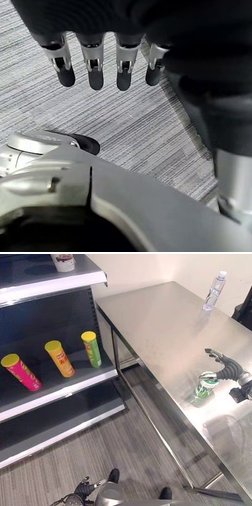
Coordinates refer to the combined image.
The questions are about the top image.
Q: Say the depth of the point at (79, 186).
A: Maybe 7.6 centimetres.
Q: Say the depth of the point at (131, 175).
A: Maybe 8.2 centimetres.
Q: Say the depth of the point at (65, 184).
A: Maybe 8.3 centimetres.
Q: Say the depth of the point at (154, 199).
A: Maybe 7.5 centimetres.
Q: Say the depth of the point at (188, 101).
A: Maybe 6.5 centimetres.
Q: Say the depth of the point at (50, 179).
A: Maybe 8.7 centimetres.
